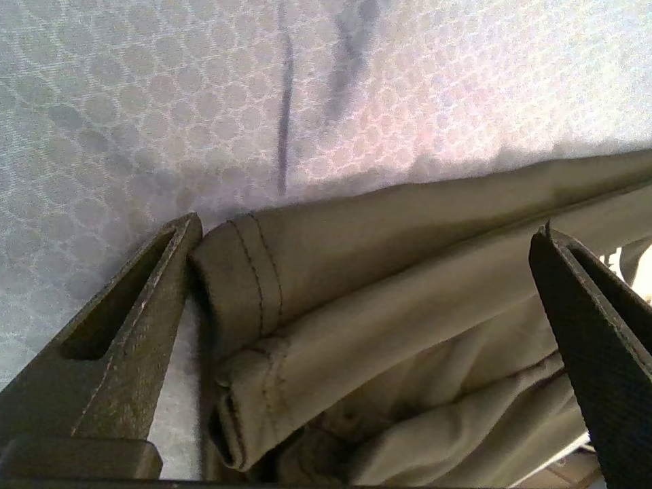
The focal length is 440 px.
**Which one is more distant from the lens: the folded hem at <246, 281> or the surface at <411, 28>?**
The surface at <411, 28>.

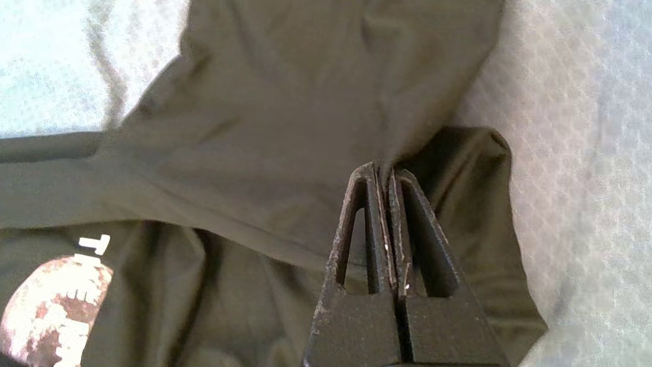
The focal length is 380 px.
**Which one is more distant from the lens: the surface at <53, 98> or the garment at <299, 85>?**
The surface at <53, 98>.

